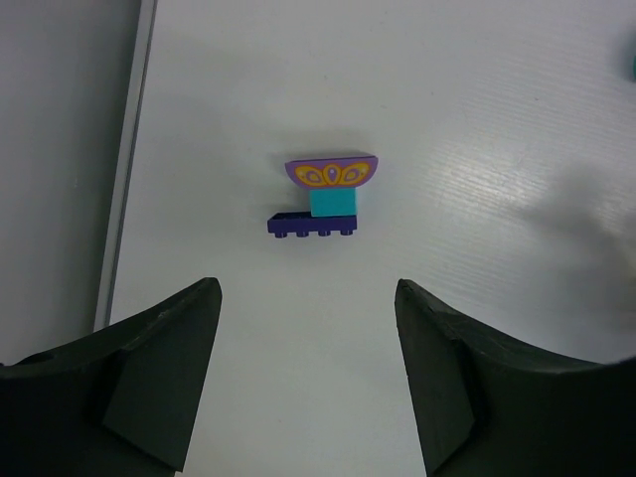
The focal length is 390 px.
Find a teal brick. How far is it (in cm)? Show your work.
Pixel: (330, 203)
Edges: (310, 202), (356, 202)
Span in pixels = 356 - 310 = 46 px
Actual span: about 3.2 cm
Distance from the camera = focal length * actual span / span in pixels = 390 * 3.2 / 46 = 27.1 cm
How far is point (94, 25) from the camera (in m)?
0.31
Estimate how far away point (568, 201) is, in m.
0.28
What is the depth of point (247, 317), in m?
0.33
